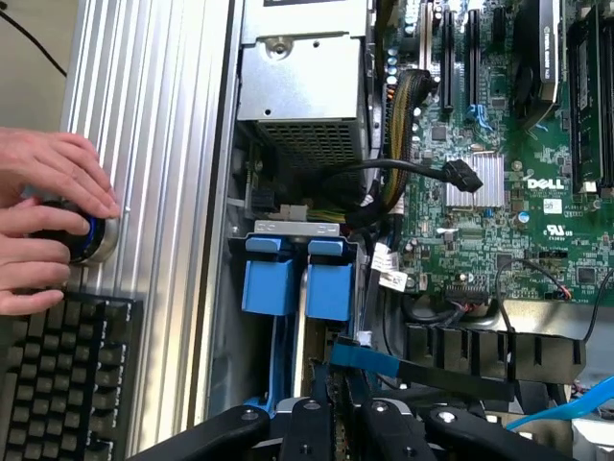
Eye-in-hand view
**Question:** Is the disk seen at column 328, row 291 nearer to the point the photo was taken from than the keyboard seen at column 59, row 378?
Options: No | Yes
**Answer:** Yes

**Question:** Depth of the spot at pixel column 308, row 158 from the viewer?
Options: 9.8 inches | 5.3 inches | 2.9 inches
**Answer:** 9.8 inches

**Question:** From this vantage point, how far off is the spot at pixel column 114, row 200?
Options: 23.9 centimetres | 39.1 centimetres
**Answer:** 39.1 centimetres

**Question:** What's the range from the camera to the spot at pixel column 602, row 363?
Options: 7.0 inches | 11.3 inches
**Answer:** 11.3 inches

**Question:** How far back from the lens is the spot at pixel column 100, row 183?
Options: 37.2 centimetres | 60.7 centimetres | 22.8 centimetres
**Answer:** 37.2 centimetres

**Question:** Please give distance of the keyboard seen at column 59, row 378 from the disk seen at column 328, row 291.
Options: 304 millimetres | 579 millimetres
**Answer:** 304 millimetres

